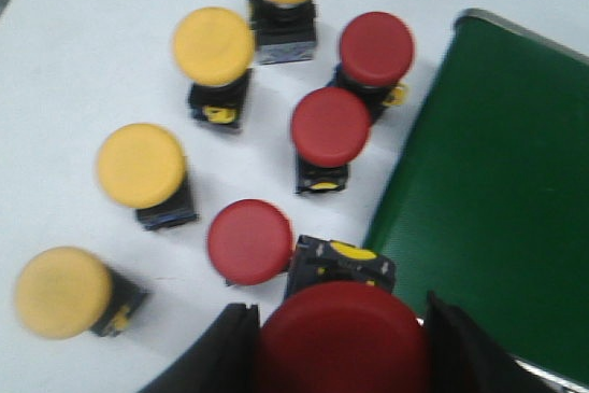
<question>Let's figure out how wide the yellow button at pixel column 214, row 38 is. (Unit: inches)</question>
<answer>1.5in</answer>
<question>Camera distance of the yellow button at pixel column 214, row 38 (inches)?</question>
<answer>9.8in</answer>
